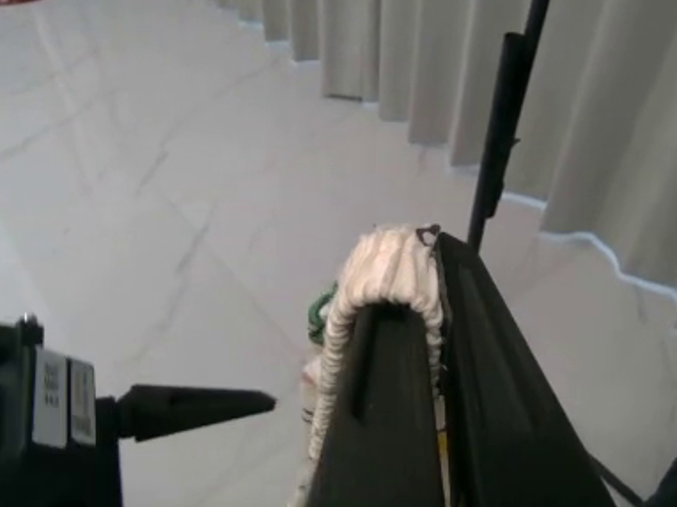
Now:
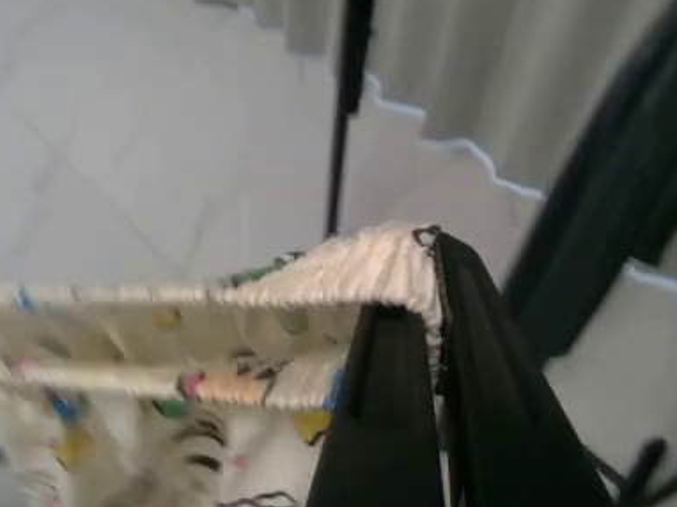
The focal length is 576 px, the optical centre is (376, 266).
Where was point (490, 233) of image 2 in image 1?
[620, 331]
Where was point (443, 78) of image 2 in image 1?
[568, 173]
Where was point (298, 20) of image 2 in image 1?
[421, 115]
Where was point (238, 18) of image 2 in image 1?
[363, 112]
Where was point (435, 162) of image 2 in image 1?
[556, 254]
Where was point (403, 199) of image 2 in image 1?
[524, 292]
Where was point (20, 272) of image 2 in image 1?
[159, 350]
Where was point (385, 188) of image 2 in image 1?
[505, 281]
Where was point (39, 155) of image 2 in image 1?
[182, 239]
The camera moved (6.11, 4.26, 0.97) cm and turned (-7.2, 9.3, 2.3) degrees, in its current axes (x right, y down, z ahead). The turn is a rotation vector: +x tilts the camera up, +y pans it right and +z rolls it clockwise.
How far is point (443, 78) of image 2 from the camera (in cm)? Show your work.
Match in image 1: (568, 173)
Lens distortion: small
Without the rotation = (568, 173) rotated by (7.2, -9.3, -2.3) degrees = (467, 96)
Disparity in x = 467 - 443 = 24 px
Pixels from centre = 467 - 376 = 91 px
Depth = (focal length × move right - pixels from centre × move ahead) / disparity = (576 × 6.11 - 91 × 0.97) / 24 = (3519.36 - 88.27) / 24 = 3431.09 / 24 = 143.0 cm
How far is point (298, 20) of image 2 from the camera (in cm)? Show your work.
Match in image 1: (421, 115)
Lens distortion: small
Without the rotation = (421, 115) rotated by (7.2, -9.3, -2.3) degrees = (319, 34)
Disparity in x = 319 - 298 = 21 px
Pixels from centre = 319 - 376 = -57 px
Depth = (focal length × move right - pixels from centre × move ahead) / disparity = (576 × 6.11 - (-57) × 0.97) / 21 = (3519.36 - (-55.29)) / 21 = 3574.65 / 21 = 170.2 cm
